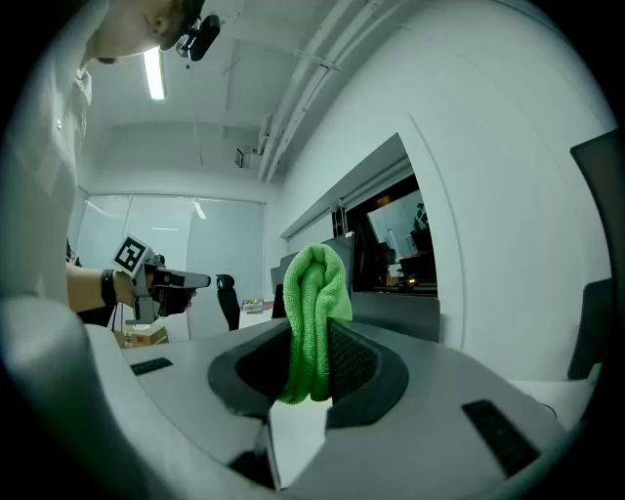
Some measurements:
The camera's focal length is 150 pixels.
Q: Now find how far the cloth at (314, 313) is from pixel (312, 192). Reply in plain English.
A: Just about 1.44 meters.
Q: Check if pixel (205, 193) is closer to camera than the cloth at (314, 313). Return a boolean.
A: false
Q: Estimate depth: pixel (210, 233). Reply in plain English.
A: Roughly 1.96 meters.
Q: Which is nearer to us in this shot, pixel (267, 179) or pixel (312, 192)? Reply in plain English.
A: Pixel (312, 192) sits closer.
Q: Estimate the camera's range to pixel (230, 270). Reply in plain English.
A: About 2.03 meters from the camera.
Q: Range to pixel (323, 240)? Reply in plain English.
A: 1.50 meters.
